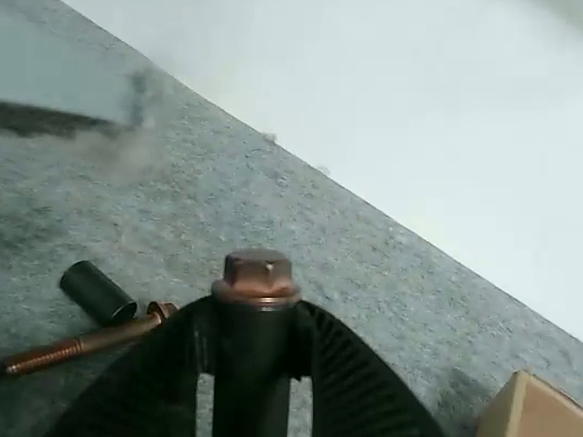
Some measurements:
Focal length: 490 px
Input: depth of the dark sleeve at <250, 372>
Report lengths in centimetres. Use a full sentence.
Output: Seen from the camera, the dark sleeve at <250, 372> lies at a depth of 11.2 centimetres.
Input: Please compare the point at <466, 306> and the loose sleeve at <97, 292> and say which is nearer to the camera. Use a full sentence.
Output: Looking at the point at <466, 306> and the loose sleeve at <97, 292>, what sits nearer the lens is the loose sleeve at <97, 292>.
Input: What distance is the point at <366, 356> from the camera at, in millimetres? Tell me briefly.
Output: The depth of the point at <366, 356> is 102 millimetres.
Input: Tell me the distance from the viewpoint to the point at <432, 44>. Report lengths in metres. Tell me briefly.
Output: The depth of the point at <432, 44> is 0.401 metres.
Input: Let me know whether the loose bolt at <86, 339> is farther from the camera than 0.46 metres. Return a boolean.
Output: false
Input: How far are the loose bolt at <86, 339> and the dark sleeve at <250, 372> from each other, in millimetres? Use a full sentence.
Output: distance from the loose bolt at <86, 339> to the dark sleeve at <250, 372> is roughly 125 millimetres
